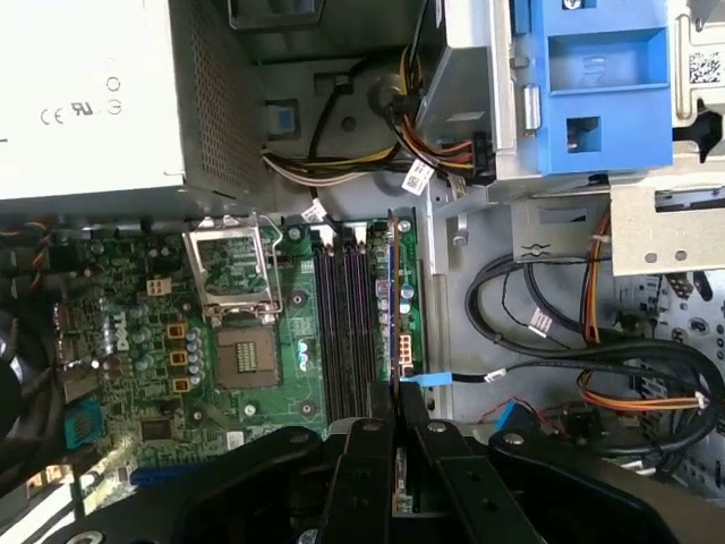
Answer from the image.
Input: Point (470, 100) is it farther from camera than point (559, 377)? Return a boolean.
Output: False
Input: Need to know the nearer one: point (382, 419) or point (628, 416).
Output: Point (382, 419).
Input: Which sits further from the lens, point (512, 502) or point (330, 42)?
Output: Point (330, 42).
Input: So how far away from us is point (256, 415) in this picture?
Output: 0.303 m.
Input: How much is the distance from point (559, 377) to point (256, 415)?
Output: 0.210 m.
